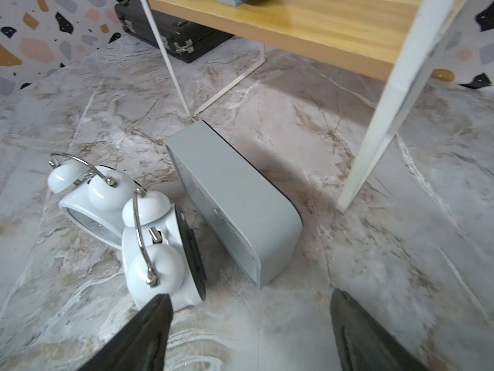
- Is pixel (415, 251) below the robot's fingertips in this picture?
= no
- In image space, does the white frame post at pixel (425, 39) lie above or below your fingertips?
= above
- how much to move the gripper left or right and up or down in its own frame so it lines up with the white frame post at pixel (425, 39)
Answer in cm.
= right 8.4, up 10.2
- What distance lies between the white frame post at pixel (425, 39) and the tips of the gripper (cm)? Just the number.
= 14.4
